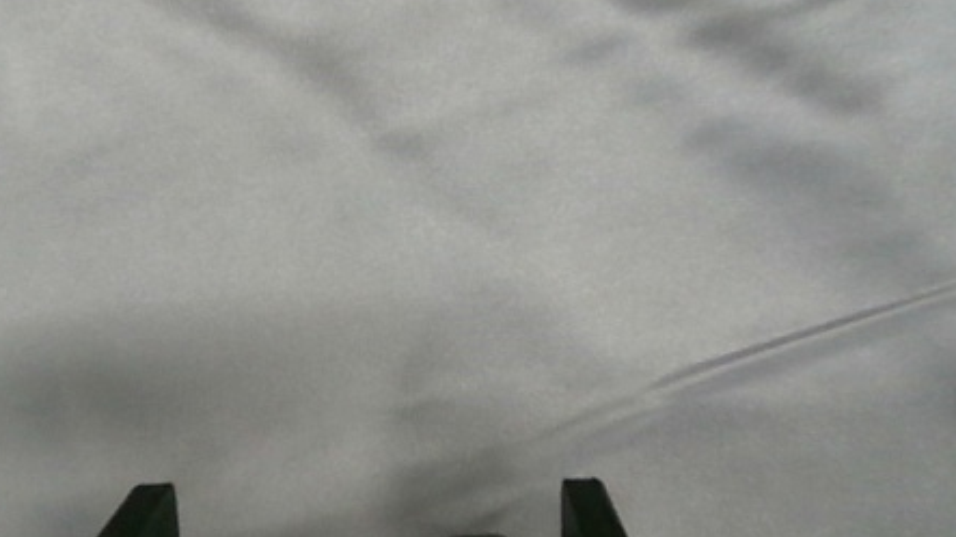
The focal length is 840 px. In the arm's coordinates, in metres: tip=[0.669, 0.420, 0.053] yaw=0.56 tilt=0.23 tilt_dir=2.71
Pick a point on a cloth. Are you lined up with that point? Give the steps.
Cloth: at (639, 141)
Where the gripper would land: (407, 451)
Offset right in the image: about 0.061 m
Offset up in the image: about 0.079 m
Image right, in the arm's axes = (cos(yaw), sin(yaw)) = (cos(0.56), sin(0.56)) = (0.847, 0.531)
Image up, in the arm's axes = (-sin(yaw), cos(yaw)) = (-0.531, 0.847)
Move = offset right * image right + offset up * image up = 0.061 * (0.847, 0.531) + 0.079 * (-0.531, 0.847) = (0.010, 0.099) m
Target = tip + move = (0.669, 0.420) + (0.010, 0.099) = (0.679, 0.519) m
Length of the move = sqrt(0.010^2 + 0.099^2) = 0.100 m
Lined up (within 0.02 m)? 0.100 >= 0.02, so no
